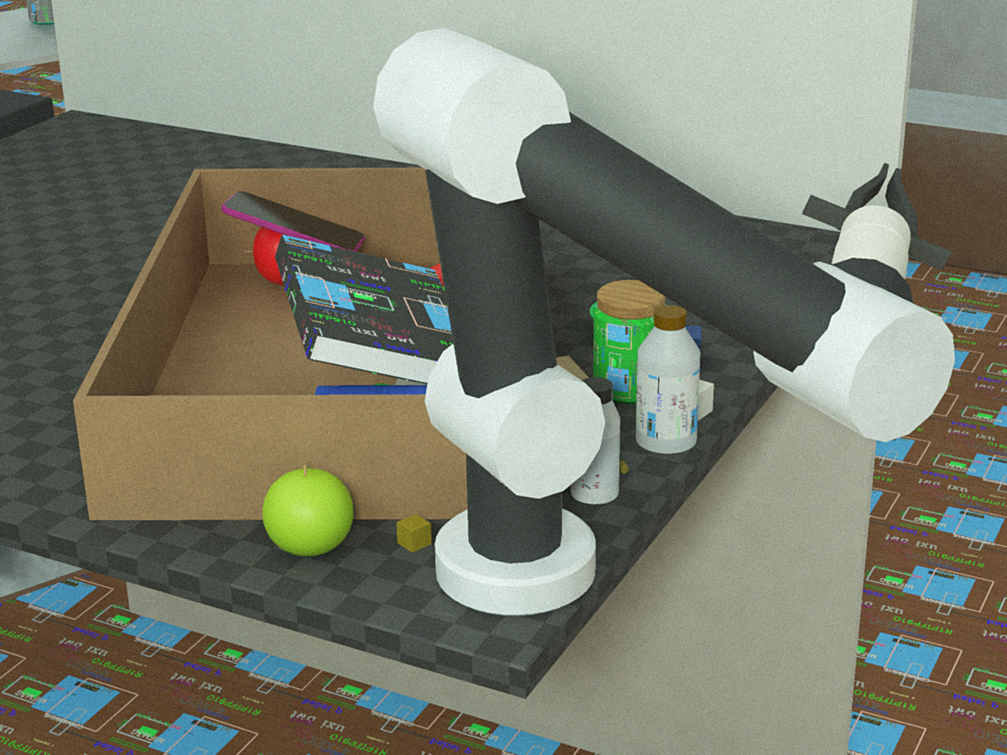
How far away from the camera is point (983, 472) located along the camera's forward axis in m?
3.479

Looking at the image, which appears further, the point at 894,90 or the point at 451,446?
the point at 894,90

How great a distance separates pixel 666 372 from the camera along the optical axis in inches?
63.83

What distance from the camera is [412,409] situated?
1.507 meters

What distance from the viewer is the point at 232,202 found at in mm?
1967

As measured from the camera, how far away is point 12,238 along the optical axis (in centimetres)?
218.3

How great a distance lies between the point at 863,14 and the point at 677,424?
0.667m

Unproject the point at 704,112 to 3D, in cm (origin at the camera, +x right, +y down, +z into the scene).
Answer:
(25.2, -33.2, 218.6)

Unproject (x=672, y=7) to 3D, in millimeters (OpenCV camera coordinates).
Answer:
(208, -455, 2149)

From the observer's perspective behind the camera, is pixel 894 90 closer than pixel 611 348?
No

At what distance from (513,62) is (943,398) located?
2.737 m

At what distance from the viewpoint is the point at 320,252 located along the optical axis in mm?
1738

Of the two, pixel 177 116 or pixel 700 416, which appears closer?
pixel 700 416

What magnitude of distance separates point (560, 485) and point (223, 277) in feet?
2.601

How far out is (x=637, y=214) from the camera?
4.109 ft

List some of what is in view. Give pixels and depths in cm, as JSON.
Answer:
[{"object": "bottle", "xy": [667, 384], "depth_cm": 162.7}, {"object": "phone", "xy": [291, 221], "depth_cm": 197.1}]

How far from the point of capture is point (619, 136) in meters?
2.253

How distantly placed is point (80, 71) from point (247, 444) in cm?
128.3
